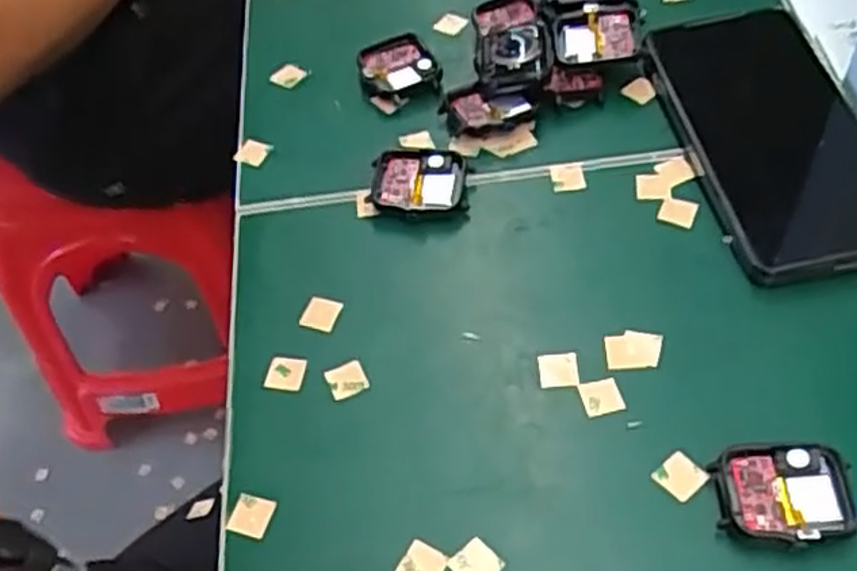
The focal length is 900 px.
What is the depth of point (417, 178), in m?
0.420
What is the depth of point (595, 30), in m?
0.453
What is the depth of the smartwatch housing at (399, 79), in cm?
47.7
